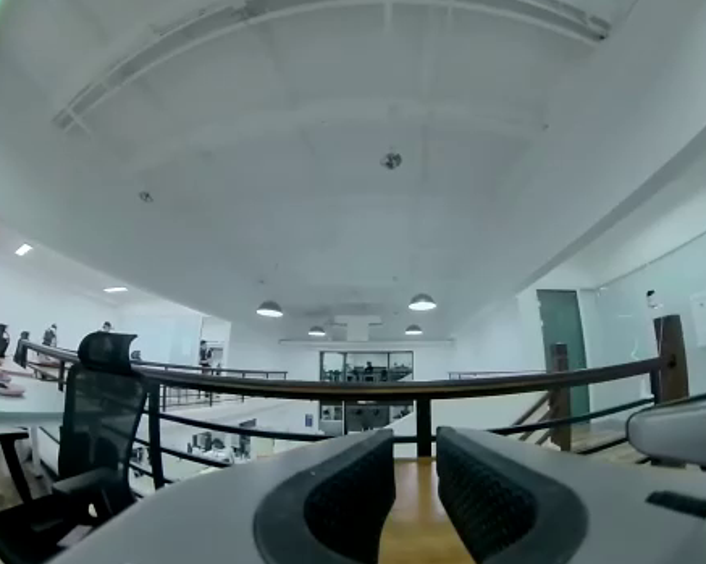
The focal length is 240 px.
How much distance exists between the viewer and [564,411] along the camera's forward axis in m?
1.518

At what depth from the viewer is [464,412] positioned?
1.789 meters

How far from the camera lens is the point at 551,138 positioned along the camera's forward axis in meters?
1.807

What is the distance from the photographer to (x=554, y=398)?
165.1cm

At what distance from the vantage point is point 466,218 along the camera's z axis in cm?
321.3

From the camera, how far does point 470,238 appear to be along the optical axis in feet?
11.754

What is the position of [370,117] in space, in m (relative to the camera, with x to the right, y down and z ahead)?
(0.100, -1.563, 2.143)

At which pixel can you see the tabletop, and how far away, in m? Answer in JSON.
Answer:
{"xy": [414, 530], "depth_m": 0.300}

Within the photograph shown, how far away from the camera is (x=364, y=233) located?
3.847 m

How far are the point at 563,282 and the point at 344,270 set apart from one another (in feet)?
12.996

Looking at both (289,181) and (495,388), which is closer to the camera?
(495,388)

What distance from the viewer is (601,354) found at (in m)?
2.395

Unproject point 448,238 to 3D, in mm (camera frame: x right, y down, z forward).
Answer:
(1493, -734, 3696)

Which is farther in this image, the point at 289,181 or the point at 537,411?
the point at 289,181

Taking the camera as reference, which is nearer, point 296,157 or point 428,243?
point 296,157

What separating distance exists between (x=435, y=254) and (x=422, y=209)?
1.160m

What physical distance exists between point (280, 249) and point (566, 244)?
4.174 metres

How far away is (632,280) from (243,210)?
5.892m
